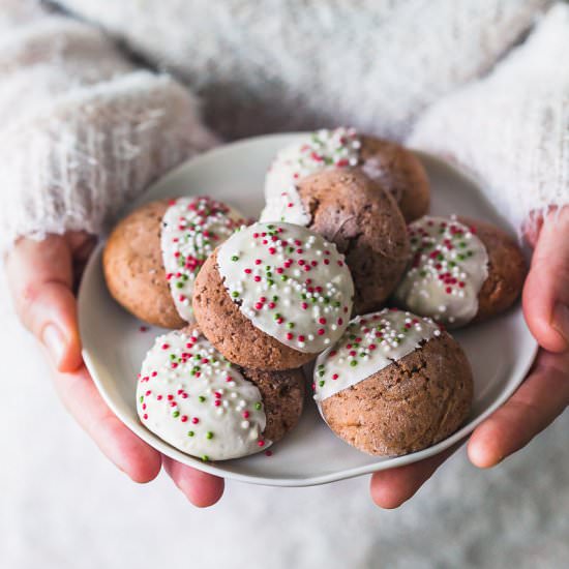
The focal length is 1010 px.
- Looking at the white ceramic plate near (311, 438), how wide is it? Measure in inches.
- 7.2 in
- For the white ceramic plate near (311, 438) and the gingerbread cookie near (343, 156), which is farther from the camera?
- The gingerbread cookie
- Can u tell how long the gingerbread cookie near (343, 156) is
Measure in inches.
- 2.7 in
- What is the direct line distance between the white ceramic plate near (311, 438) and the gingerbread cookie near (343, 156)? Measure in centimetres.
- 12.8 cm
